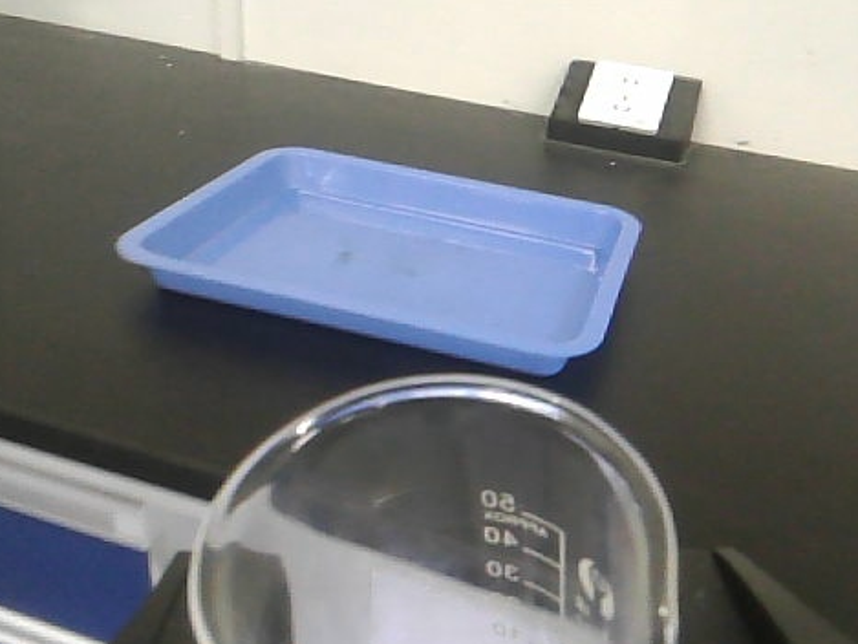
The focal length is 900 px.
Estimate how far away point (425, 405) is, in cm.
12.8
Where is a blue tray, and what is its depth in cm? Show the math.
Position in the image: (461, 268)
Endpoints: (182, 199), (615, 300)
Size in pixels = sqrt((615 - 182)^2 + (300 - 199)^2) = 445 px
Physical size ≈ 32.7 cm
Depth = focal length * physical size / size in pixels = 900 * 32.7 / 445 = 66.1 cm
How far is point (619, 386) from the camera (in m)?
0.56
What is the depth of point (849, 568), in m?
0.44
